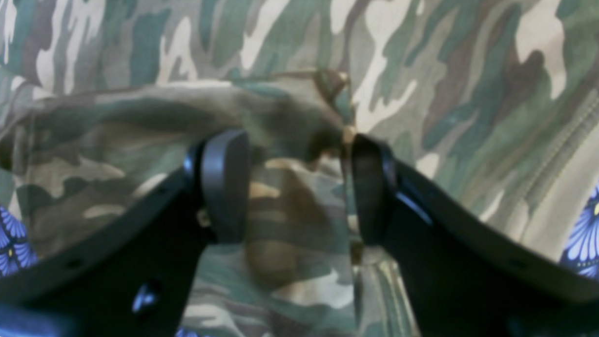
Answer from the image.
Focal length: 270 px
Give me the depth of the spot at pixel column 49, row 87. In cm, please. 14.9
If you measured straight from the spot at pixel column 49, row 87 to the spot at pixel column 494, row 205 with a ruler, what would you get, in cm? 23.7
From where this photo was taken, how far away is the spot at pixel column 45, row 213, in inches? 5.4
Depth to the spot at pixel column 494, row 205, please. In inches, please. 4.6
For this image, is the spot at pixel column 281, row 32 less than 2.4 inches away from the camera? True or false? false
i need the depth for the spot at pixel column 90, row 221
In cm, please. 13.4
